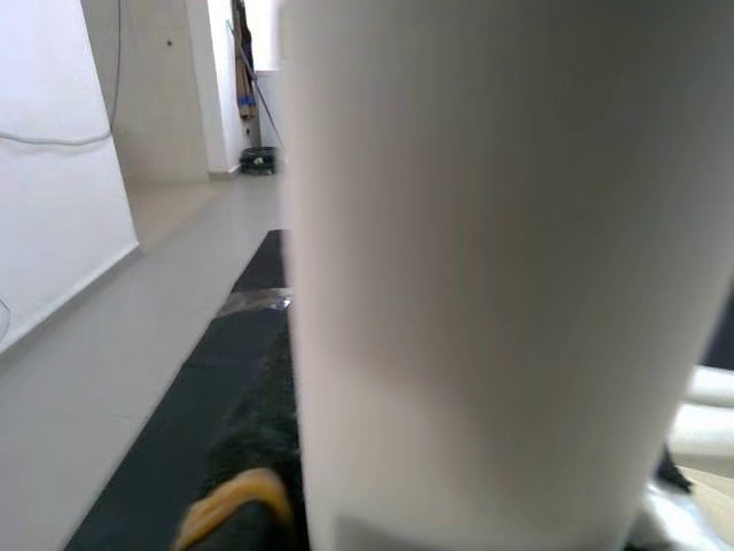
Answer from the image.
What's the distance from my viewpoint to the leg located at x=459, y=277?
2.0 inches.
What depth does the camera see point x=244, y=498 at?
2.6 inches.
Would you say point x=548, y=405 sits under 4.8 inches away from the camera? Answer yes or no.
Yes.
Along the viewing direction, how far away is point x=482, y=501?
2.4 inches.
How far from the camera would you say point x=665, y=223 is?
1.8 inches.
